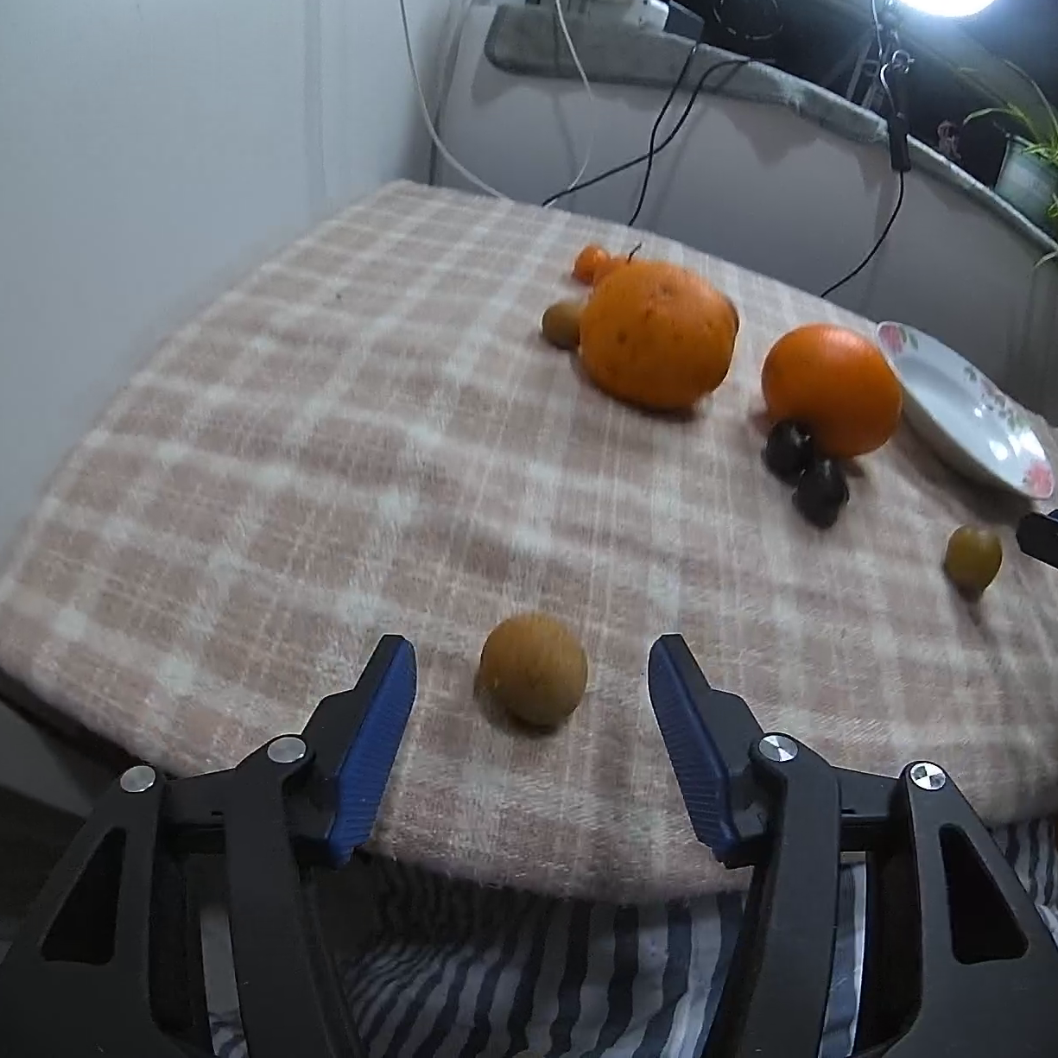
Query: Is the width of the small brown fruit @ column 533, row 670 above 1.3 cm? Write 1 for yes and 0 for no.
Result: 1
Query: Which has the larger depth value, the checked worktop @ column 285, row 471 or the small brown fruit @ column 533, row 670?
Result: The checked worktop is the more distant one.
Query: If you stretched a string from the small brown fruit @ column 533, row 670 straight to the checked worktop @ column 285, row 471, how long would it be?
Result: It's about 12.7 cm.
